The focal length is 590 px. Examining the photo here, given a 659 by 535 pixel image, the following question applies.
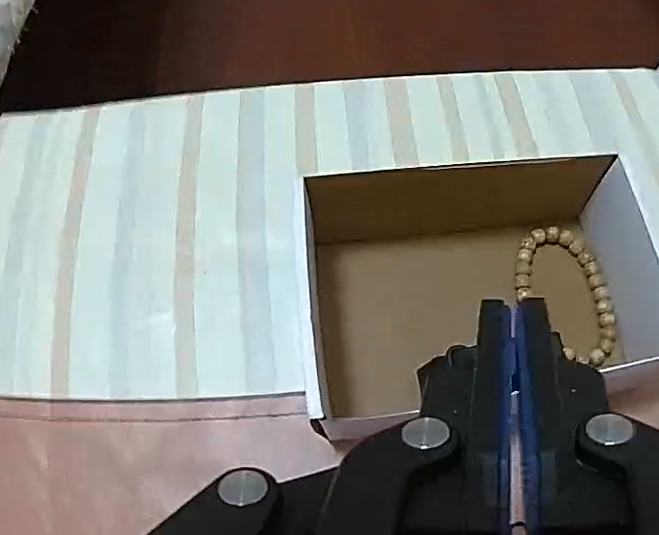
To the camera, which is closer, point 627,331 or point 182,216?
point 627,331

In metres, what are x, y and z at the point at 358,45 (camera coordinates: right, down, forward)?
(0.043, -0.404, 1.024)

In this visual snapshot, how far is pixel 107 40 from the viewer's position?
105.0 centimetres

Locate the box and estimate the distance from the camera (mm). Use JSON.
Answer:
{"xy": [393, 317], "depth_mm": 332}

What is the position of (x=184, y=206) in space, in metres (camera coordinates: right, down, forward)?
(-0.095, -0.036, 0.371)

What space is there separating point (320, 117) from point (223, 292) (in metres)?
0.139

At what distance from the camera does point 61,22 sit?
108.1 centimetres

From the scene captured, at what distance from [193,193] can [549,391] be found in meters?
0.319

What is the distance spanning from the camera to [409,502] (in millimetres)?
74

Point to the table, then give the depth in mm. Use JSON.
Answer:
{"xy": [118, 239], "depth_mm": 362}

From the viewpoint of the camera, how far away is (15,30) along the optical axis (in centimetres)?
52.0

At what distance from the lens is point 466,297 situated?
1.093 ft

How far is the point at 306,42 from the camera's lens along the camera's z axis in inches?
40.55

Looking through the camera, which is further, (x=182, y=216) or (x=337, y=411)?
(x=182, y=216)

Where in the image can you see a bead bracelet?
[577, 287]

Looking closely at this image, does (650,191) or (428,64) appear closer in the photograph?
(650,191)

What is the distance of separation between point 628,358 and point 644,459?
273mm

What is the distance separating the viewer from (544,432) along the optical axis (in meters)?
0.081

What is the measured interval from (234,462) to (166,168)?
0.193 meters

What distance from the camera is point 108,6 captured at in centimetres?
109.7
